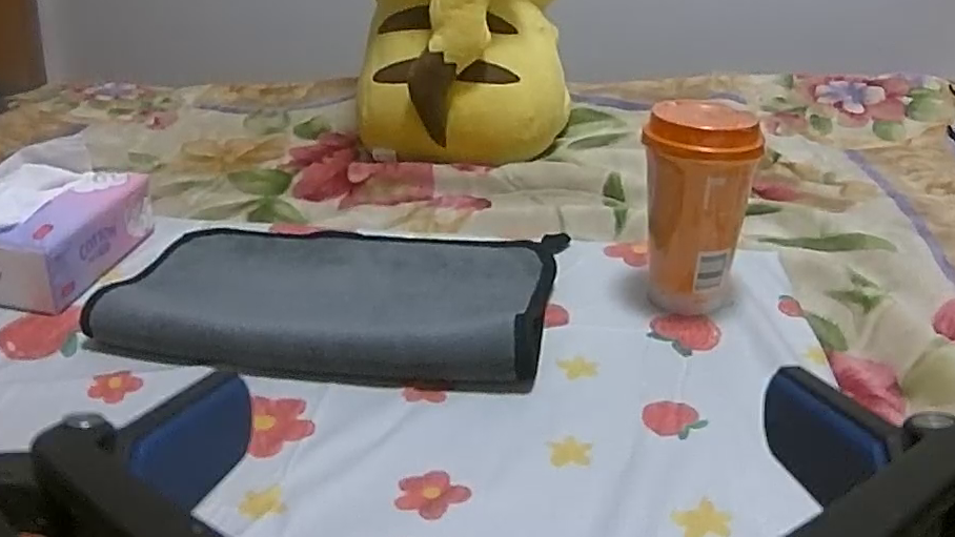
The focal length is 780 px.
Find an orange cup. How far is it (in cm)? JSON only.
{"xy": [704, 145], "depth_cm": 47.3}
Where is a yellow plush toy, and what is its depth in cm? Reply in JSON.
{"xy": [464, 79], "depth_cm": 79.9}
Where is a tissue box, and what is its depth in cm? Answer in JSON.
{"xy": [37, 264], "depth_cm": 47.6}
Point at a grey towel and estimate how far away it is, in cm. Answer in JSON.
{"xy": [311, 307], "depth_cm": 49.6}
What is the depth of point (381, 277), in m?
0.54
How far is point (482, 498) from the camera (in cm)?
35.1
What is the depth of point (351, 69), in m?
1.87
